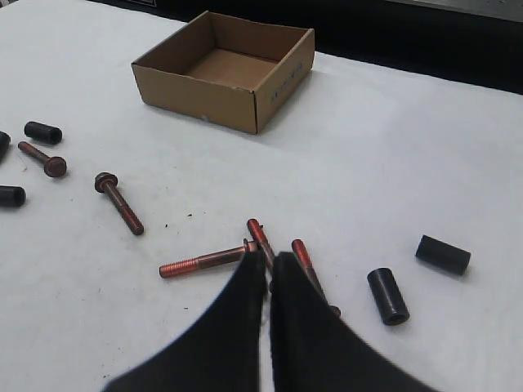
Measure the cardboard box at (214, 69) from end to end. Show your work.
Physical size ≈ 17.6 cm
Endpoints: (141, 57), (297, 84)
Size in the image = √((297 - 141)² + (84 - 57)²) = 158 px
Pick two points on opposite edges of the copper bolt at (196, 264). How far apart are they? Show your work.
Physical size ≈ 7.3 cm
Endpoints: (161, 276), (255, 245)
Size in the image = √((255 - 161)² + (276 - 245)²) = 99 px
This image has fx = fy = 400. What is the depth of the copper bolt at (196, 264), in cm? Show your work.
Depth = focal length · physical size / size in the image = 400 · 7.3 / 99 = 29.5 cm
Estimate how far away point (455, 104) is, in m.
0.443
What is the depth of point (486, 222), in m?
0.326
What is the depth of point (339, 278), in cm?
29.4
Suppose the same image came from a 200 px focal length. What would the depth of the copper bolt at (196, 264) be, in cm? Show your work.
Depth = focal length · physical size / size in the image = 200 · 7.3 / 99 = 14.7 cm
